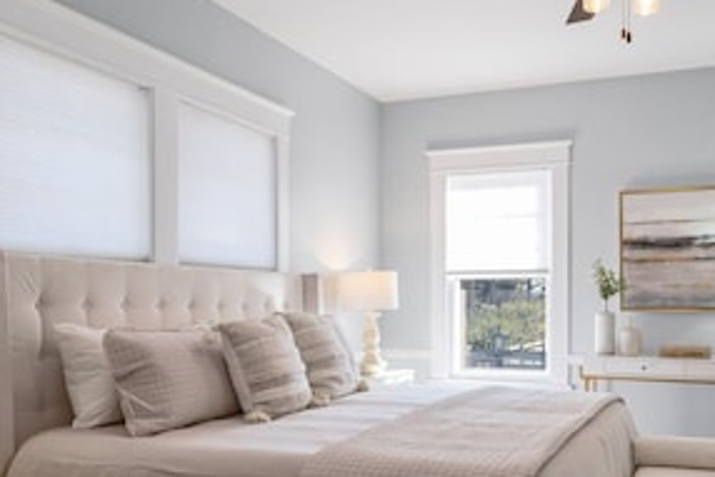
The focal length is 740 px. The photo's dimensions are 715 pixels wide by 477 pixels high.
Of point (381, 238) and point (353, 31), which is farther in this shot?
point (381, 238)

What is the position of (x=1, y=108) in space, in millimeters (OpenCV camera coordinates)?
(-1326, -476, 3032)

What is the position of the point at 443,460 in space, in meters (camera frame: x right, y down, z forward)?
(0.24, 0.61, 1.99)

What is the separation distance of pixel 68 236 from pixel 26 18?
853 millimetres

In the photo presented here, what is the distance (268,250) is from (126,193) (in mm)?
1128

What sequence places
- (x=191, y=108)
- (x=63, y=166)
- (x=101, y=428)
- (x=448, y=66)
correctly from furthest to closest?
(x=448, y=66)
(x=191, y=108)
(x=63, y=166)
(x=101, y=428)

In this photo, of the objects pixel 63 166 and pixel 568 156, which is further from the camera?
pixel 568 156

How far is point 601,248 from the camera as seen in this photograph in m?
5.08

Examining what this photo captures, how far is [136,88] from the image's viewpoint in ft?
12.1

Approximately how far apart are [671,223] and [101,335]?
12.0 feet

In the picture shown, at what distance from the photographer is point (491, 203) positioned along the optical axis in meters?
5.50

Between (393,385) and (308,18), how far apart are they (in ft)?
6.78

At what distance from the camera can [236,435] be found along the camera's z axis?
99.5 inches

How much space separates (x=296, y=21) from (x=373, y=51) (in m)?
0.61

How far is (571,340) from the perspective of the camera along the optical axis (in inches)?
201

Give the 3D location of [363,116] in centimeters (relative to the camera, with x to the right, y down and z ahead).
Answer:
(7, -89, 565)

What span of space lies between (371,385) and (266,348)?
3.56ft

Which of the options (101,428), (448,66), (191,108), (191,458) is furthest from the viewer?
(448,66)

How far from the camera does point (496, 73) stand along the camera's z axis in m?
5.12

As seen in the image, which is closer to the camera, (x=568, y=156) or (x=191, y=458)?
(x=191, y=458)

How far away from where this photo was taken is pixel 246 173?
438 centimetres

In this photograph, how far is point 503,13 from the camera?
4.07 meters

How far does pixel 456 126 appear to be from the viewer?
562 cm
